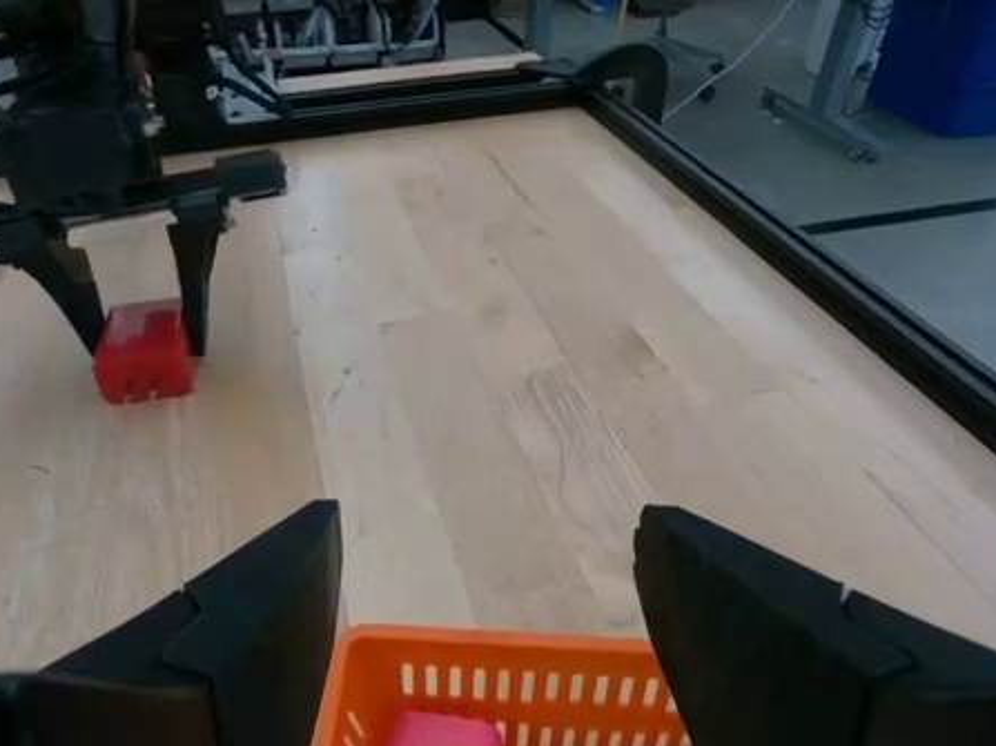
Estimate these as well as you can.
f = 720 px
Operator: What width must the gripper clear to close on the red block at (x=141, y=355)? I need it in millimetres.
Robot: 46 millimeters.
